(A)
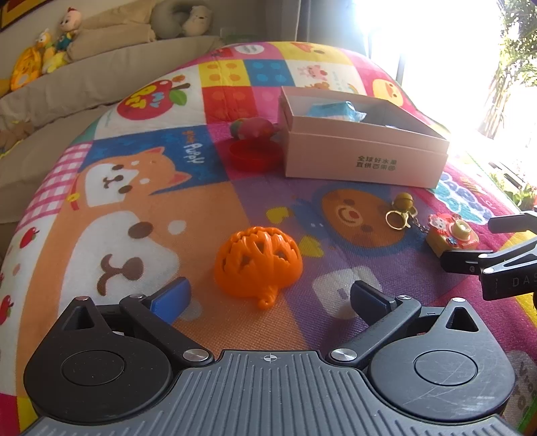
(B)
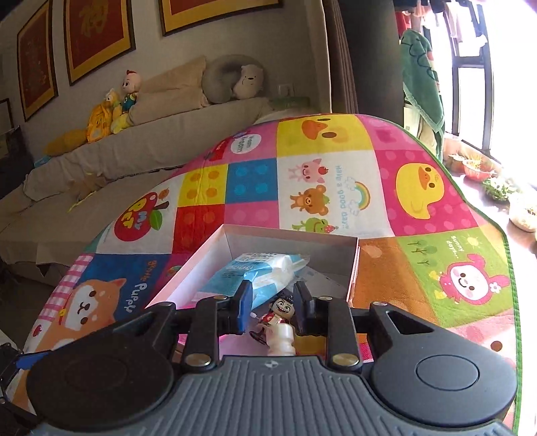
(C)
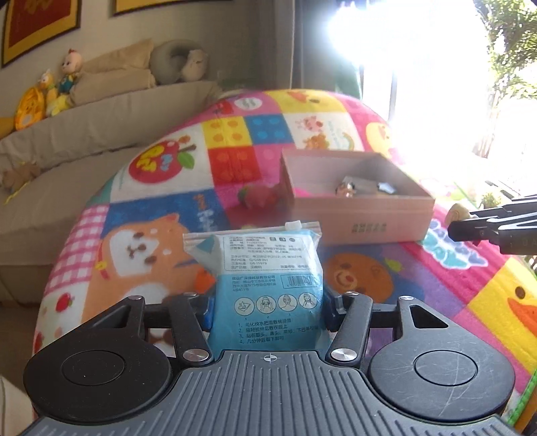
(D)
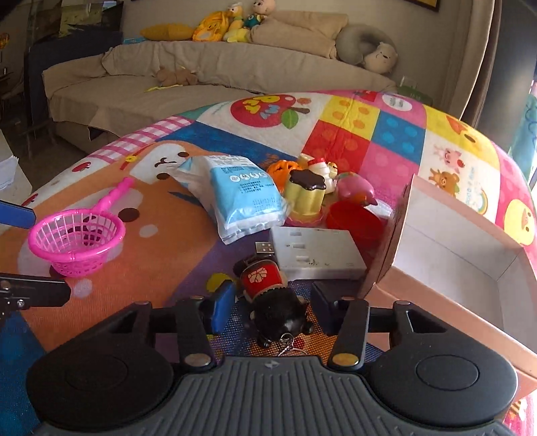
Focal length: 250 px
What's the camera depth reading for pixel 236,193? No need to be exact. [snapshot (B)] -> I'd say 19in.
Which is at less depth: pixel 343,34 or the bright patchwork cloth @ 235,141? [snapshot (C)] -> Closer: the bright patchwork cloth @ 235,141
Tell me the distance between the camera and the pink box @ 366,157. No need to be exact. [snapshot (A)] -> Looks like 10in.
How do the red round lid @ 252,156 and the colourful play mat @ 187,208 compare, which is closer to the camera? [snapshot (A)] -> The colourful play mat is nearer.
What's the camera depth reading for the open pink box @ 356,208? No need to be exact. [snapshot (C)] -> Estimated at 11in.
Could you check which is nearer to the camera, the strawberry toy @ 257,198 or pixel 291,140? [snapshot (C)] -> I'd say the strawberry toy @ 257,198.
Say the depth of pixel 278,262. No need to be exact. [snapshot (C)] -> I'd say 5in.
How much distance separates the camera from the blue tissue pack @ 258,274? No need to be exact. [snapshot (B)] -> I'd say 11in.
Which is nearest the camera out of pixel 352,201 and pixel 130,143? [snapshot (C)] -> Pixel 352,201 is the nearer one.
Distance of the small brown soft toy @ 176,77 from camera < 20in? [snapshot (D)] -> No
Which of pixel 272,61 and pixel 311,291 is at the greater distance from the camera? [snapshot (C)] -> Pixel 272,61 is farther.
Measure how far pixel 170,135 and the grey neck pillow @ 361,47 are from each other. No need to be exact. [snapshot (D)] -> My estimate is 43in.
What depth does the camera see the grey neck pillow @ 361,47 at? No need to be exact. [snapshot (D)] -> 36in from the camera.
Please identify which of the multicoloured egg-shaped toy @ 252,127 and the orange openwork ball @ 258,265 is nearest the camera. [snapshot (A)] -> I'd say the orange openwork ball.
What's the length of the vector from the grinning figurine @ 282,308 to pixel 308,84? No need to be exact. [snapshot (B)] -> ~47in
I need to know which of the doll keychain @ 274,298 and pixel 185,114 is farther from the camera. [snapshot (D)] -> I'd go with pixel 185,114.
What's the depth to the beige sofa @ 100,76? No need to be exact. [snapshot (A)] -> The depth is 33in.
